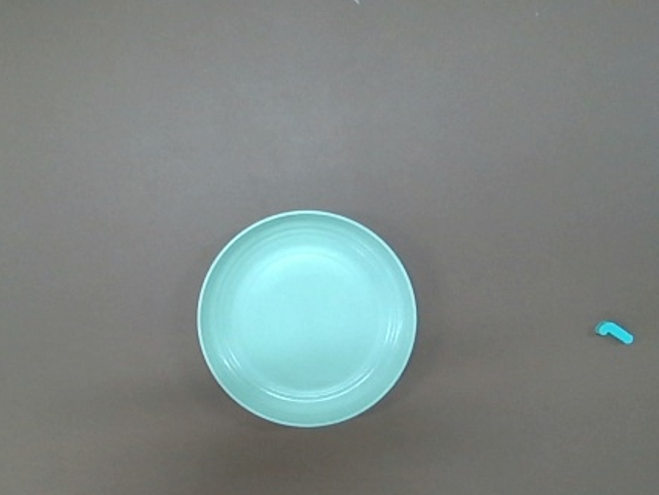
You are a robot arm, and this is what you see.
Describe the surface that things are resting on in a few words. A plain brownish-grey surface
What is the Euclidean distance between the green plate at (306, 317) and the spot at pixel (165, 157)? about 0.198 m
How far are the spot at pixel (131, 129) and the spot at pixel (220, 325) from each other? about 0.198 m
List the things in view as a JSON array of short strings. ["pale green plate", "small turquoise bent piece"]
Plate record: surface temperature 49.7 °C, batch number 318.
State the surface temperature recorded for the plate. The plate's recorded surface temperature is 49.7 °C.
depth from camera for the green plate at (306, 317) about 0.555 m
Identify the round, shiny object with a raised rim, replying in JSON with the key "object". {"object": "plate"}
